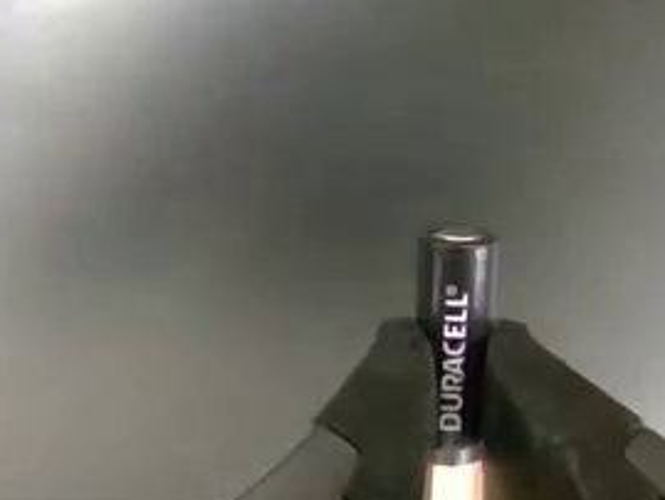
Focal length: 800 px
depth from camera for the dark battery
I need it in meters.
0.10 m
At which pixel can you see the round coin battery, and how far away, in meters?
No round coin battery visible
